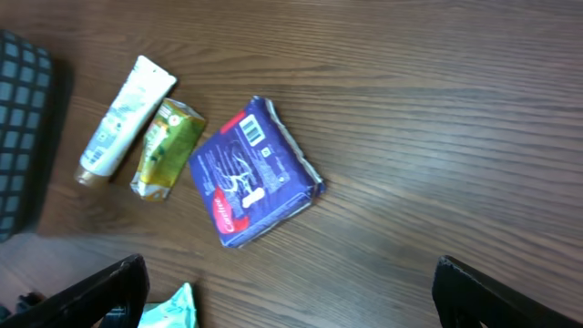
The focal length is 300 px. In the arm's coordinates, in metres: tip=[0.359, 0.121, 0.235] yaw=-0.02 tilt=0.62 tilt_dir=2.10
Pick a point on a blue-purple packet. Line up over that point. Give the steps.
Blue-purple packet: at (258, 181)
Where the gripper would land: (368, 212)
Offset right in the picture ≈ -0.105 m
Offset up in the picture ≈ 0.034 m
Picture right, in the arm's axes = (cos(yaw), sin(yaw)) = (cos(-0.02), sin(-0.02)) = (1.000, -0.020)
Picture up, in the arm's axes = (-sin(yaw), cos(yaw)) = (0.020, 1.000)
Move = offset right × picture right + offset up × picture up = -0.105 × (1.000, -0.020) + 0.034 × (0.020, 1.000) = (-0.104, 0.036) m
New position = tip + move = (0.359, 0.121) + (-0.104, 0.036) = (0.255, 0.157) m
Length of the move = √((-0.104)² + 0.036²) = 0.110 m
Lined up before the move (within 0.02 m)? 0.110 ≥ 0.02, so no
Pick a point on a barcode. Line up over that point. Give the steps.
Barcode: at (250, 126)
Where the gripper would land: (368, 212)
Offset right in the picture ≈ -0.117 m
Offset up in the picture ≈ 0.095 m
Picture right, in the arm's axes = (cos(yaw), sin(yaw)) = (cos(-0.02), sin(-0.02)) = (1.000, -0.020)
Picture up, in the arm's axes = (-sin(yaw), cos(yaw)) = (0.020, 1.000)
Move = offset right × picture right + offset up × picture up = -0.117 × (1.000, -0.020) + 0.095 × (0.020, 1.000) = (-0.115, 0.097) m
New position = tip + move = (0.359, 0.121) + (-0.115, 0.097) = (0.244, 0.218) m
Length of the move = √((-0.115)² + 0.097²) = 0.150 m
Lined up before the move (within 0.02 m)? 0.150 ≥ 0.02, so no
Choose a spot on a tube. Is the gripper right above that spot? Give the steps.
Tube: at (148, 83)
Where the gripper would land: (368, 212)
Offset right in the picture ≈ -0.307 m
Offset up in the picture ≈ 0.180 m
Picture right, in the arm's axes = (cos(yaw), sin(yaw)) = (cos(-0.02), sin(-0.02)) = (1.000, -0.020)
Picture up, in the arm's axes = (-sin(yaw), cos(yaw)) = (0.020, 1.000)
Move = offset right × picture right + offset up × picture up = -0.307 × (1.000, -0.020) + 0.180 × (0.020, 1.000) = (-0.303, 0.186) m
New position = tip + move = (0.359, 0.121) + (-0.303, 0.186) = (0.056, 0.307) m
Length of the move = √((-0.303)² + 0.186²) = 0.356 m
Lined up (within 0.02 m)? 0.356 ≥ 0.02, so no
